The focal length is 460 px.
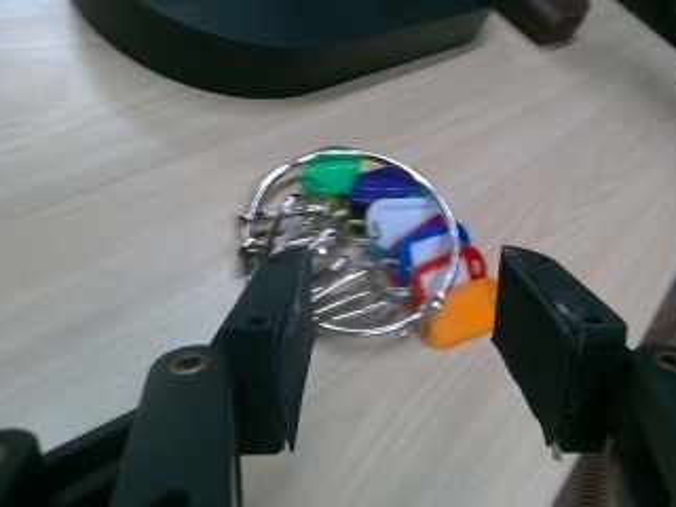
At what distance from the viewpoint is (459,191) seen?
0.23m

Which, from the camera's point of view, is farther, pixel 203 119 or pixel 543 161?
pixel 543 161

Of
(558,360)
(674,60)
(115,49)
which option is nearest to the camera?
(558,360)

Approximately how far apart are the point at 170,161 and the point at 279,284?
0.393ft

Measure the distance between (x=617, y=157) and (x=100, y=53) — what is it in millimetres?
317

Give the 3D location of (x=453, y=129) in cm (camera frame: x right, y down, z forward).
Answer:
(6.7, -7.1, 26.1)

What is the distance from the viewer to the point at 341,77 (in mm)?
242

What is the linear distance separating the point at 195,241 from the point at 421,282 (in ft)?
0.29

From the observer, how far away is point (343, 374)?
0.16 meters

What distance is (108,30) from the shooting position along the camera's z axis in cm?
20.3

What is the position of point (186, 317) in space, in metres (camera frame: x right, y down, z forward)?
(-0.050, 0.022, 0.156)

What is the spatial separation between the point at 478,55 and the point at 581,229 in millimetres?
148

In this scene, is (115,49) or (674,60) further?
(674,60)

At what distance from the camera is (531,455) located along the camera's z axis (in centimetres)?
16.7

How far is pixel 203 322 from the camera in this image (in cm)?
15.6

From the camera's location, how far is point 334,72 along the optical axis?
0.773ft

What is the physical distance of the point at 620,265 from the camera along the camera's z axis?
245 millimetres

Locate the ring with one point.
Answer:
(364, 241)
